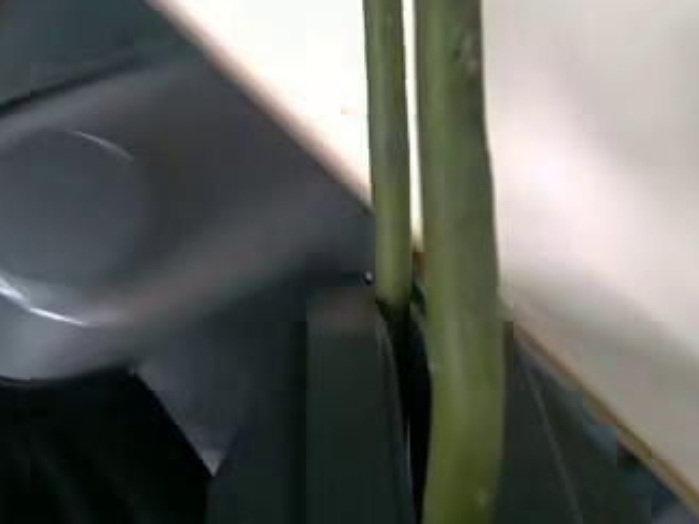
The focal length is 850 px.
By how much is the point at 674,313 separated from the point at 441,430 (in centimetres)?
5.1

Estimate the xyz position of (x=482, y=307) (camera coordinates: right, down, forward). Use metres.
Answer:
(0.009, 0.003, 0.062)

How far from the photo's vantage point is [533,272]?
108mm

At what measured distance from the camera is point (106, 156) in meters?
0.264

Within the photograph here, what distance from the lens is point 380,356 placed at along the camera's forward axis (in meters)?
0.075

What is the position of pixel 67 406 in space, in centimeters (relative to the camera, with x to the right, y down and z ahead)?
(-9.1, 4.7, 27.1)

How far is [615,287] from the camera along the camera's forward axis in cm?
10.5

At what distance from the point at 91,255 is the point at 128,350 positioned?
1.36 inches

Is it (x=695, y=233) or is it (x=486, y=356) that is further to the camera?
(x=695, y=233)

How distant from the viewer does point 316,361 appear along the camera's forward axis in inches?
2.92

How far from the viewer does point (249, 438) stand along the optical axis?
0.069 meters

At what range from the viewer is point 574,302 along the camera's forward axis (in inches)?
4.21

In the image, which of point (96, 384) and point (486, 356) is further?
point (96, 384)

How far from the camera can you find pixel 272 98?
0.114m

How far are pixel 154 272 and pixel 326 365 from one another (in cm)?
19.6

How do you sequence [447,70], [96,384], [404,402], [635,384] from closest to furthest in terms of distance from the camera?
[447,70]
[404,402]
[635,384]
[96,384]

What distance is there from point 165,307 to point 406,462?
0.687ft

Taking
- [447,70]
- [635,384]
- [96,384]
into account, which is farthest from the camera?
[96,384]

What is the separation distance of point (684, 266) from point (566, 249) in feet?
0.044

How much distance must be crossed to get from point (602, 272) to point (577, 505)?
0.046m

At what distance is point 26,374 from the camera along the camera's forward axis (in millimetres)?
253

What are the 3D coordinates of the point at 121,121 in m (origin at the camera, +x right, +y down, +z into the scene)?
(-0.075, -0.046, 0.274)

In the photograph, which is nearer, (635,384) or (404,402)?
(404,402)
